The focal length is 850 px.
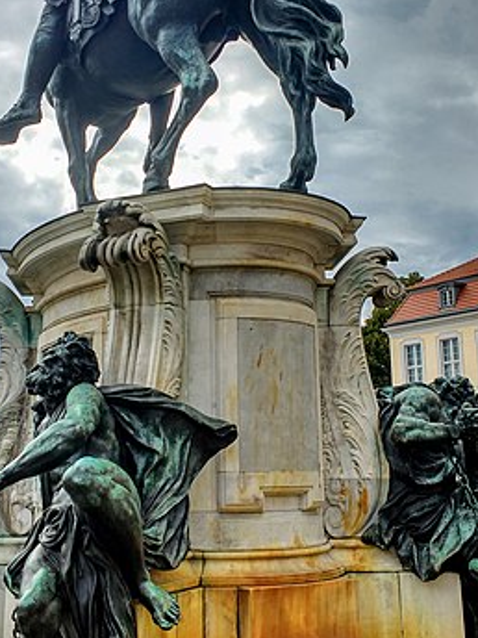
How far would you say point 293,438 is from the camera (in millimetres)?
4206

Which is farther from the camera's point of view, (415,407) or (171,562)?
(415,407)

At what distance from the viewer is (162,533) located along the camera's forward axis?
354 centimetres

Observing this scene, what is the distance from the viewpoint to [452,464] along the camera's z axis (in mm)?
4264

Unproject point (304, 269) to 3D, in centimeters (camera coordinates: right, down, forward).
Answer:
(35, -26, 449)

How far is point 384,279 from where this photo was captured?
4.77 m

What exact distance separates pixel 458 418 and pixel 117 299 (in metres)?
1.83

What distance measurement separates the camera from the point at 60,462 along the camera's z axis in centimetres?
313

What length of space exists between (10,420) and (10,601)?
1239mm

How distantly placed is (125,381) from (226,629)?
3.93ft

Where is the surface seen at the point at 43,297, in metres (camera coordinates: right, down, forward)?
(-1.20, -0.13, 5.17)

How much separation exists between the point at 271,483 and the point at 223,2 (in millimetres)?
2890

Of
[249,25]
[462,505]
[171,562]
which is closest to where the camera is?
[171,562]

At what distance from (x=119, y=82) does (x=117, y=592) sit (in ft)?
12.1

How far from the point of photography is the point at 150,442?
356 cm

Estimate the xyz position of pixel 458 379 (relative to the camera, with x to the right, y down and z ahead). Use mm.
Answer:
(1161, 316, 4539)

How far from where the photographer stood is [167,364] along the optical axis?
4033 millimetres

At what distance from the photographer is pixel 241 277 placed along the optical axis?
4301mm

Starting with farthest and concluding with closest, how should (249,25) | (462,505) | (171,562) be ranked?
(249,25) > (462,505) > (171,562)

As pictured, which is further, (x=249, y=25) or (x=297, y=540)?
(x=249, y=25)

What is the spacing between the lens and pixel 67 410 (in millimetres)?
3264

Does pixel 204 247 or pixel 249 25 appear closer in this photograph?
pixel 204 247

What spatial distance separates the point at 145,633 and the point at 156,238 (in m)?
1.74
